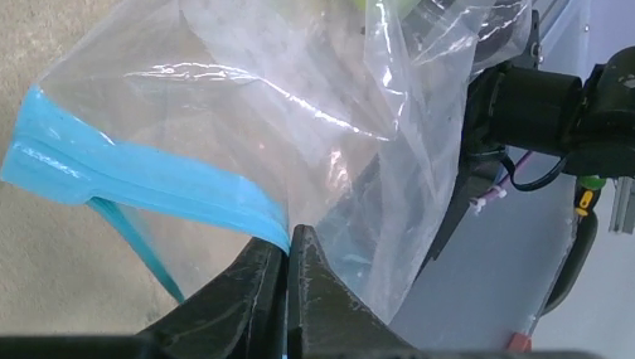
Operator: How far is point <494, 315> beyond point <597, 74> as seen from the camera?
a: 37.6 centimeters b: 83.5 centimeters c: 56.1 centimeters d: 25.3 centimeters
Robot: d
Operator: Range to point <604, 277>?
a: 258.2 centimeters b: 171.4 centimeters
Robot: a
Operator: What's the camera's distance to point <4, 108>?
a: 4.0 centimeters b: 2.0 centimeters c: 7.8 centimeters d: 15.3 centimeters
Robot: d
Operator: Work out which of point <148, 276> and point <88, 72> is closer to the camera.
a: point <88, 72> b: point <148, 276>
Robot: a
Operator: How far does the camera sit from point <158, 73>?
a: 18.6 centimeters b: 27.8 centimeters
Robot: a
